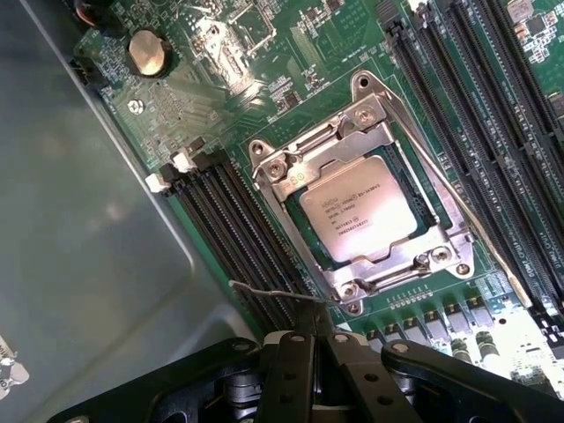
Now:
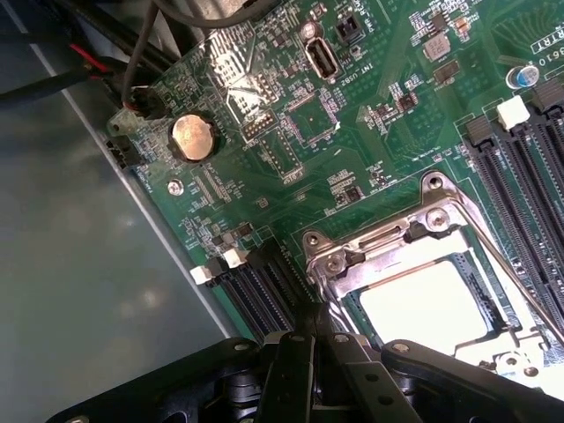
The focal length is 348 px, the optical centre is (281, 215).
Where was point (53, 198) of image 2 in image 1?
[14, 98]
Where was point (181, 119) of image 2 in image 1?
[136, 35]
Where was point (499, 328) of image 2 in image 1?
[429, 223]
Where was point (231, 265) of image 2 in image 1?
[181, 170]
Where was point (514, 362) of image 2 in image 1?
[444, 257]
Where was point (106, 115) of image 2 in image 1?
[72, 40]
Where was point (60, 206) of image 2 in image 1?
[21, 106]
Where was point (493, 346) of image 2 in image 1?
[425, 242]
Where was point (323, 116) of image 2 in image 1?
[261, 25]
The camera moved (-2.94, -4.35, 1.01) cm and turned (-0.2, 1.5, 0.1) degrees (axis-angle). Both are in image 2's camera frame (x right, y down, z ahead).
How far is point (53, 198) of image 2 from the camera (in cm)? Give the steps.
Match in image 1: (14, 98)
Lens distortion: small
Corrected for the turn = (14, 98) rotated by (0.2, -1.5, -0.1) degrees = (-1, 95)
Disparity in y = 95 − 198 = -103 px
Pixels from centre = 95 − 215 = -120 px
Depth = (focal length × move down − pixels from centre × move ahead) / disparity = (348 × (-4.35) − (-120) × 1.01) / (-103) = (-1513.8 − (-121.2)) / (-103) = -1392.6 / (-103) = 13.5 cm
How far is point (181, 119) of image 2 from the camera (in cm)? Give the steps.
Match in image 1: (136, 35)
Lens distortion: small
Corrected for the turn = (136, 35) rotated by (0.2, -1.5, -0.1) degrees = (125, 32)
Disparity in y = 32 − 119 = -87 px
Pixels from centre = 32 − 215 = -183 px
Depth = (focal length × move down − pixels from centre × move ahead) / disparity = (348 × (-4.35) − (-183) × 1.01) / (-87) = (-1513.8 − (-184.83)) / (-87) = -1328.97 / (-87) = 15.3 cm
